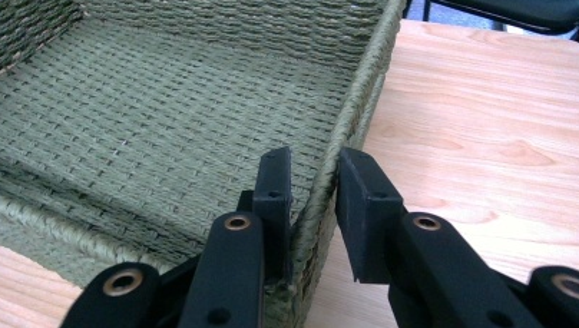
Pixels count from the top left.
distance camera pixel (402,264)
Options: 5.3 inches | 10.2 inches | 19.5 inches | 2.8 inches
2.8 inches
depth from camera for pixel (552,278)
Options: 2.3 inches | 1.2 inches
2.3 inches
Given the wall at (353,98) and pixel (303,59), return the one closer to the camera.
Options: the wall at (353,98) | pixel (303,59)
the wall at (353,98)
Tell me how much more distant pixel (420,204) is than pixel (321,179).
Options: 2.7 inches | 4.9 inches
4.9 inches
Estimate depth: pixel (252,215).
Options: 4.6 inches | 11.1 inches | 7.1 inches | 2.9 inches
2.9 inches
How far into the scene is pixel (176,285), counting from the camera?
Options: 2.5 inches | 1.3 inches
2.5 inches
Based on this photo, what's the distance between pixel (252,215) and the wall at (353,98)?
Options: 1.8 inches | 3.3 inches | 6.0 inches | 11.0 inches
3.3 inches
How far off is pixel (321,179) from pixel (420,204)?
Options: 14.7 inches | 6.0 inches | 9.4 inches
6.0 inches
